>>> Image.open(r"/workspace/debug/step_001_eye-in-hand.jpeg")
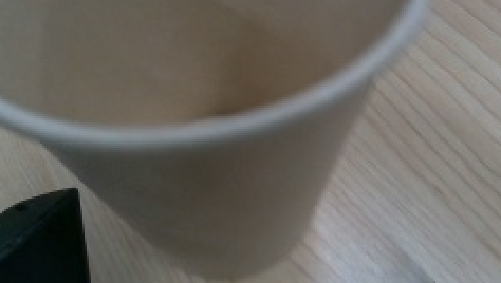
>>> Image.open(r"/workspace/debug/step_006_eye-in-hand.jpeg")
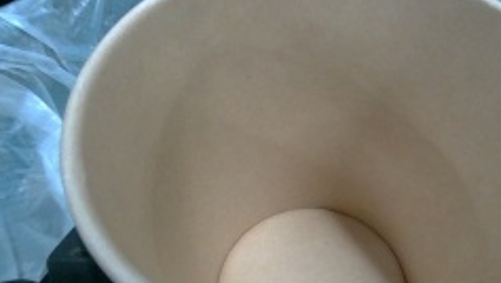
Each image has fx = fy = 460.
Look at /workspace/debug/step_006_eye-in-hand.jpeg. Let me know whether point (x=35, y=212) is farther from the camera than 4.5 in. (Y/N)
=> Y
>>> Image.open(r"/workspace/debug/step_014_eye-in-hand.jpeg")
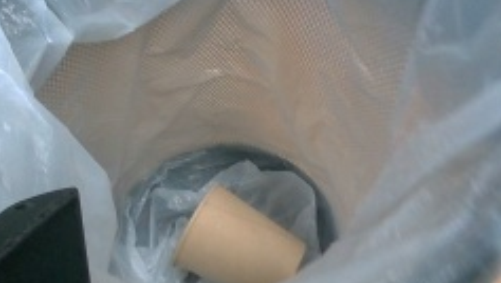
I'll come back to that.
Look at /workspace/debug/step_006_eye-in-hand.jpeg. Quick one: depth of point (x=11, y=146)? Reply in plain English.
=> Maybe 7.1 in.
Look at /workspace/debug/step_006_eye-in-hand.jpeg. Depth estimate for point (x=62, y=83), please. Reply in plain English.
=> Approximately 7.5 in.
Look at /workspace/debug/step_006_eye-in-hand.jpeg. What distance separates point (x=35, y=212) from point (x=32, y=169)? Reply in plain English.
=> Close to 0.7 in.
